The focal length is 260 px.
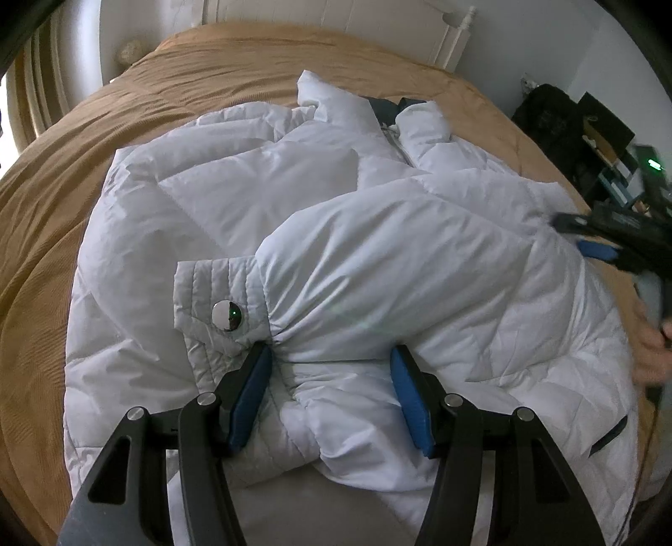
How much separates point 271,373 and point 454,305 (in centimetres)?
8.4

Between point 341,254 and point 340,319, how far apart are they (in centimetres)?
2.5

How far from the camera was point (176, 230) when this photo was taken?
120 millimetres

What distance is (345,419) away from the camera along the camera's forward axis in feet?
0.26

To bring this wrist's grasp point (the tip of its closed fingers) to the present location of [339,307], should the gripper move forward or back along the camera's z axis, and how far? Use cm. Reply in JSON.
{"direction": "back", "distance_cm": 3.3}

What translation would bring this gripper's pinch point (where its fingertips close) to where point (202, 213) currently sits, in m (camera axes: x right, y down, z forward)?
(-0.073, -0.074, 0.000)

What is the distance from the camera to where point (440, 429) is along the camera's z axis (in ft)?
0.20

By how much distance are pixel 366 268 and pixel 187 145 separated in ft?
0.60

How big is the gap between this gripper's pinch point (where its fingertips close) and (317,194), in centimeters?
9.0

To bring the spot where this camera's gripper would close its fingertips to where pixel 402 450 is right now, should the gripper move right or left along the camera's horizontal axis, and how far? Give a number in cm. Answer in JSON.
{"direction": "right", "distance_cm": 2.4}

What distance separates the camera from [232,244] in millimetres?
127

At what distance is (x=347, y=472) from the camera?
0.240ft

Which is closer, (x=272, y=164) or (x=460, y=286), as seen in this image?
(x=460, y=286)

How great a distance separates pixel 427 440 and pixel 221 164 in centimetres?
18.3

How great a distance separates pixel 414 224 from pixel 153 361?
12.6 centimetres

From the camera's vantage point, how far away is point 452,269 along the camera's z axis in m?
0.10

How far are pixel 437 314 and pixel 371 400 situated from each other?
0.151 feet

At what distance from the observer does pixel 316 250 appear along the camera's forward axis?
0.10 m

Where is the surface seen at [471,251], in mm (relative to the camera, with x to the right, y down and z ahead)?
(62, -13, 100)

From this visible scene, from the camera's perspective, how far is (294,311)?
0.10 metres

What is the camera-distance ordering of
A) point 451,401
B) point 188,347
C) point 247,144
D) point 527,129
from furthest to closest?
point 527,129 > point 247,144 > point 188,347 > point 451,401

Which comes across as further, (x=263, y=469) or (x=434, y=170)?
(x=434, y=170)

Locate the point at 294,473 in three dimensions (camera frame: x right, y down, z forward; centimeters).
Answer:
(-1.5, 7.8, 8.4)

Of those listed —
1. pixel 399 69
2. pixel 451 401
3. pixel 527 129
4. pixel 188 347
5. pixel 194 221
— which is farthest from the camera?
pixel 527 129

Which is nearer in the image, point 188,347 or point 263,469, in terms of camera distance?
point 263,469

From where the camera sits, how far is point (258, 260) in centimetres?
10.5

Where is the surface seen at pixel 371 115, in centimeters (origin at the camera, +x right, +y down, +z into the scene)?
(4.6, -19.1, 24.9)
